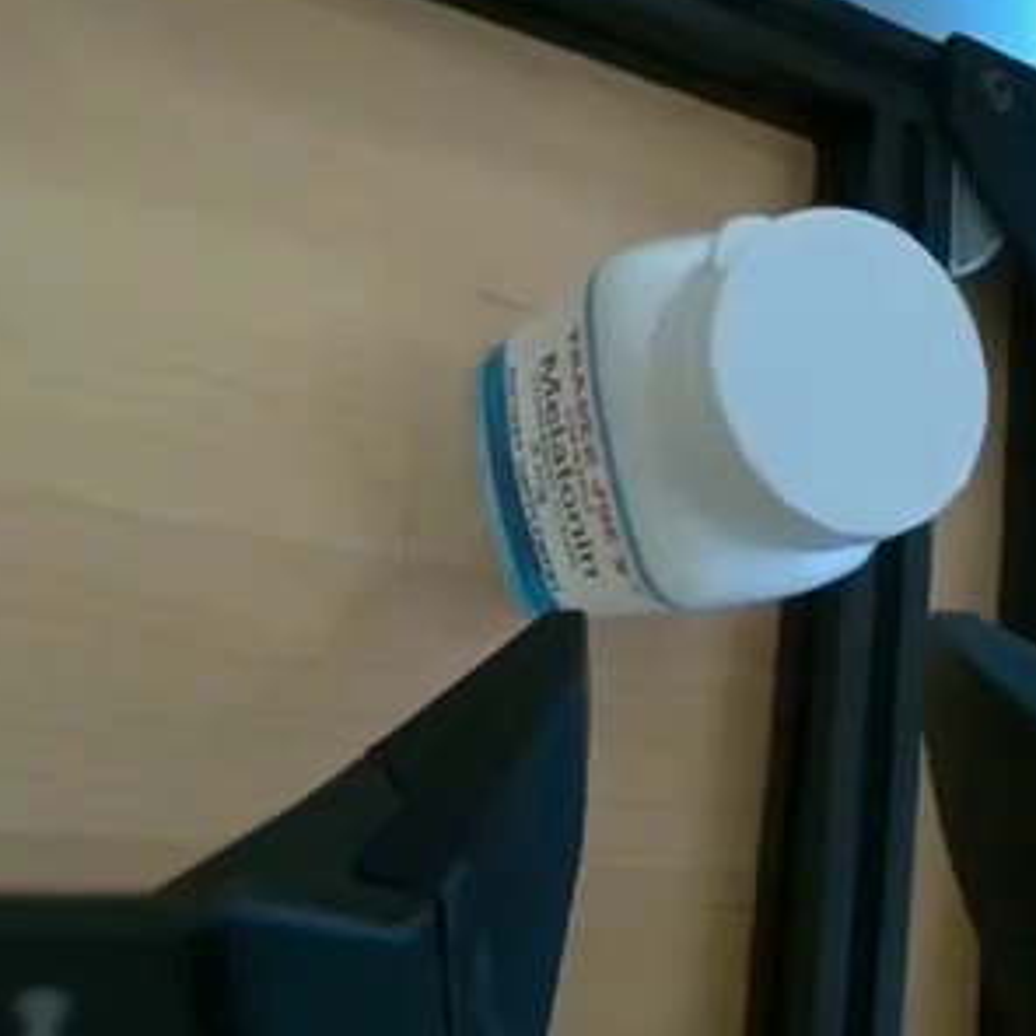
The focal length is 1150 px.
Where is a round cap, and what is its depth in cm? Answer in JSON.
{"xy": [841, 334], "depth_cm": 13.1}
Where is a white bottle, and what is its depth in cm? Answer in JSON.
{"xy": [733, 411], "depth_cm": 12.4}
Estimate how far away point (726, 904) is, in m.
0.207
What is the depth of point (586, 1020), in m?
0.192
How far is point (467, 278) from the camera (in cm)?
20.1
